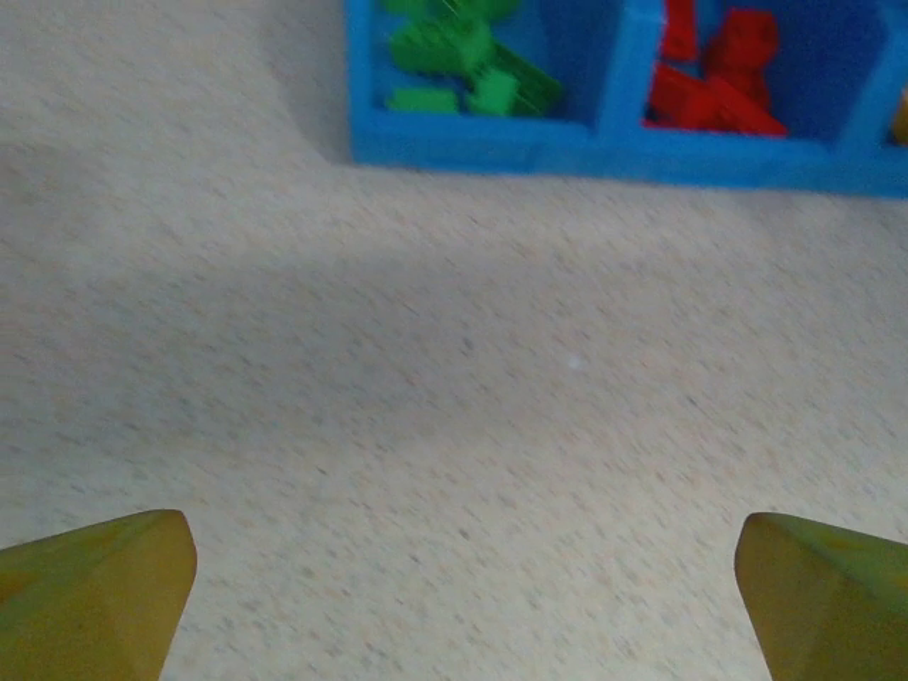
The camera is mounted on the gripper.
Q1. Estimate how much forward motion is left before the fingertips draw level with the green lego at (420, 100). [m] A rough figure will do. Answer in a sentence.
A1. The forward distance from the fingertips along the gripper's pointing direction to the green lego at (420, 100) is 0.30 metres.

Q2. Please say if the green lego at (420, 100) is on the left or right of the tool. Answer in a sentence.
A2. From the hand's current position, the green lego at (420, 100) is to the left.

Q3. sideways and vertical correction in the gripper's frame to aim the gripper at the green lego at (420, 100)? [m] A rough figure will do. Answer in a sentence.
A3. The alignment correction needed for the green lego at (420, 100) in the gripper's frame is 0.03 metres to the left and 0.05 metres up.

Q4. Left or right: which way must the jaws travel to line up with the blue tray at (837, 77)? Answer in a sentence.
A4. Relative to the gripper, the blue tray at (837, 77) is on the right.

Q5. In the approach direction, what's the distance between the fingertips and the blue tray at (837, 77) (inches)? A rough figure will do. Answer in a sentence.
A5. To be level with the blue tray at (837, 77), the gripper must still advance 13 inches.

